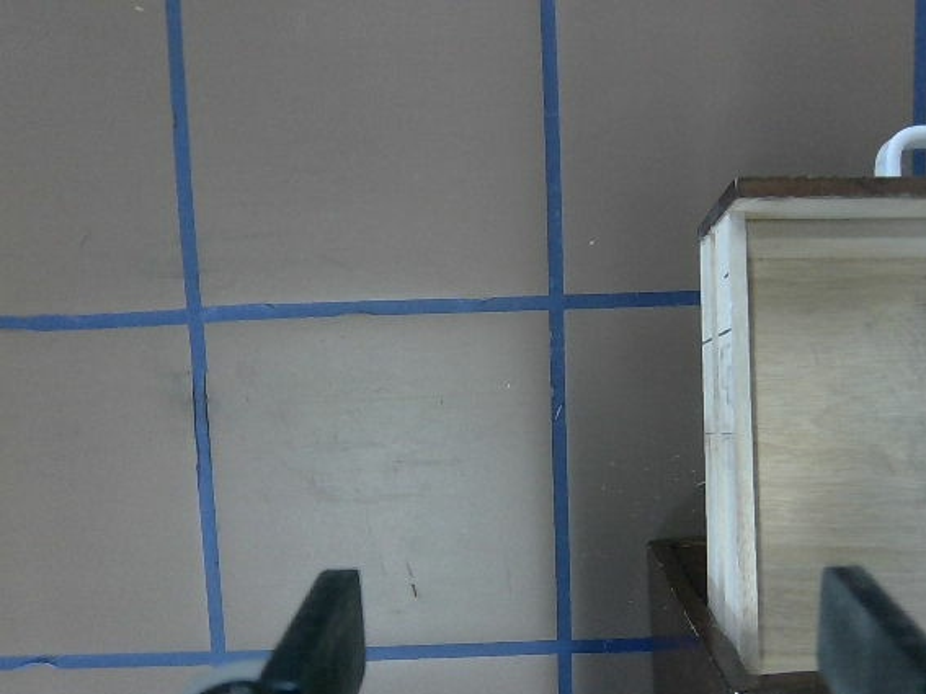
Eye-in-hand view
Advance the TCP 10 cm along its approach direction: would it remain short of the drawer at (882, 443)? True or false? True
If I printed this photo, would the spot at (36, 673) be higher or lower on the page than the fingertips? Lower
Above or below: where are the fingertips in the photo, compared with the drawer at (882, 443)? Below
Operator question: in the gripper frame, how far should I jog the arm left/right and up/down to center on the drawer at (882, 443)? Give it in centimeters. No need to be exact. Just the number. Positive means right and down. 16, 4
